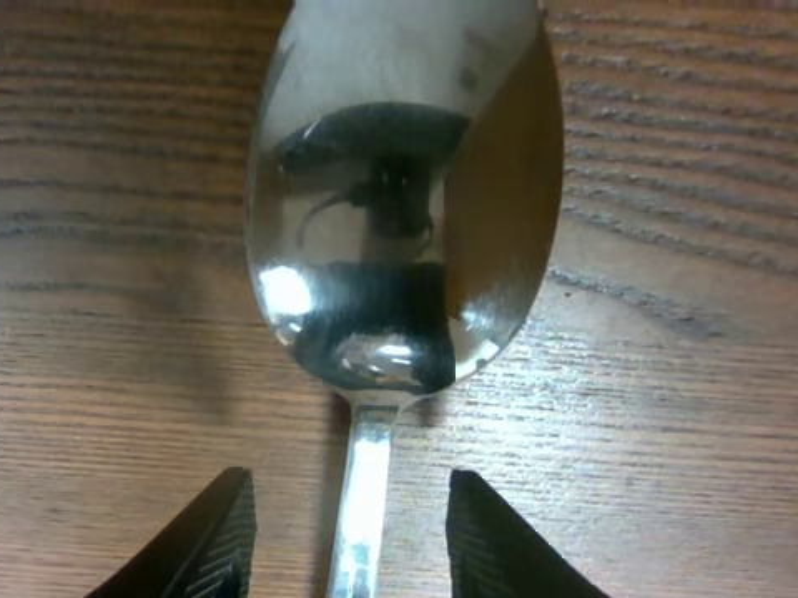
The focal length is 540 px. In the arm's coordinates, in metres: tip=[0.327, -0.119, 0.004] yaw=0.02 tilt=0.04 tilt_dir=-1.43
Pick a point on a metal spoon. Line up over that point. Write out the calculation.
Metal spoon: at (398, 198)
Going straight down, the gripper lands at: (343, 450)
Gap right in the picture ≈ 0.007 m
Gap up in the picture ≈ 0.053 m
Picture right, in the arm's axes = (cos(yaw), sin(yaw)) = (cos(0.02), sin(0.02)) = (1.000, 0.020)
Picture up, in the arm's axes = (-sin(yaw), cos(yaw)) = (-0.020, 1.000)
Move = gap right · picture right + gap up · picture up = 0.007 · (1.000, 0.020) + 0.053 · (-0.020, 1.000) = (0.006, 0.053) m
Goal = tip + move = (0.327, -0.119) + (0.006, 0.053) = (0.333, -0.066) m
Length of the move = √(0.006² + 0.053²) = 0.053 m
Already lined up (within 0.02 m)? 0.053 ≥ 0.02, so no
